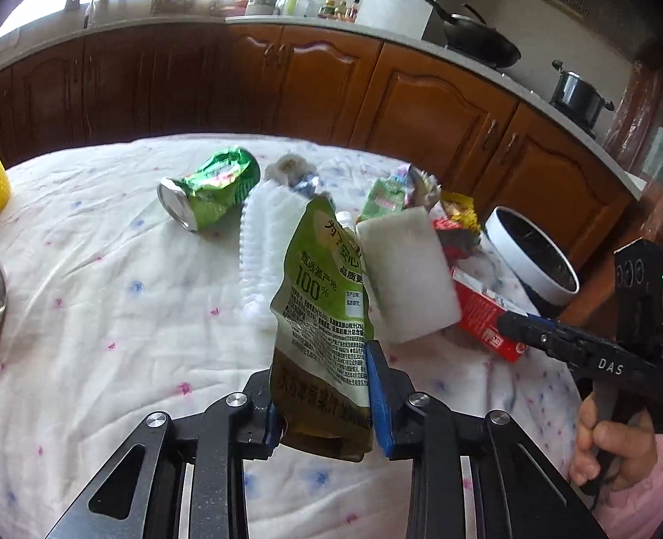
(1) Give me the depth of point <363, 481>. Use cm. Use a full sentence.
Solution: From the viewpoint of this photo, point <363, 481> is 11.2 centimetres away.
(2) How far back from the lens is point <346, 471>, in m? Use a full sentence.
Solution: The z-distance from the camera to point <346, 471> is 0.114 metres.
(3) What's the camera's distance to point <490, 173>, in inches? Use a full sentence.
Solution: From the lens, point <490, 173> is about 27.0 inches away.
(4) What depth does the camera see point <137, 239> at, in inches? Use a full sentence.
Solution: The range from the camera to point <137, 239> is 7.1 inches.
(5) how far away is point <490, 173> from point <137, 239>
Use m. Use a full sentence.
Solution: From point <137, 239> to point <490, 173> it is 0.853 metres.
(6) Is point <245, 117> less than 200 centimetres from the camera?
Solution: Yes
